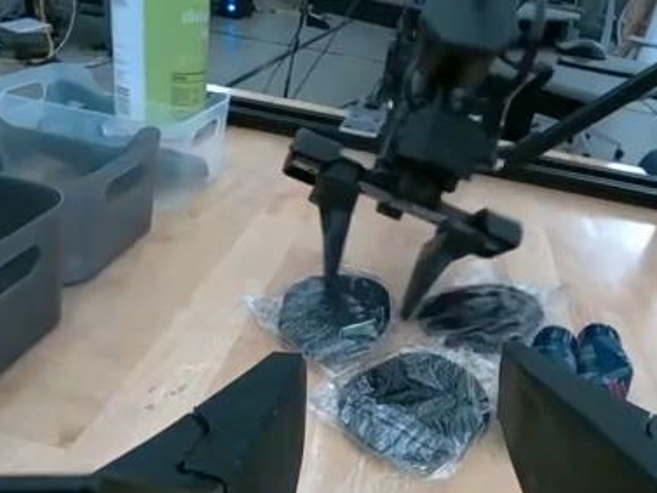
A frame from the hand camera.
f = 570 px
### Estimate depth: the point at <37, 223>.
313 millimeters

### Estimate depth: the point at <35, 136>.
510 millimeters

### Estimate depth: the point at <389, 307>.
400 millimeters

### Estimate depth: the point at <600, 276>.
514 millimeters

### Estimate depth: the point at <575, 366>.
353 millimeters

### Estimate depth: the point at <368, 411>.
321 millimeters

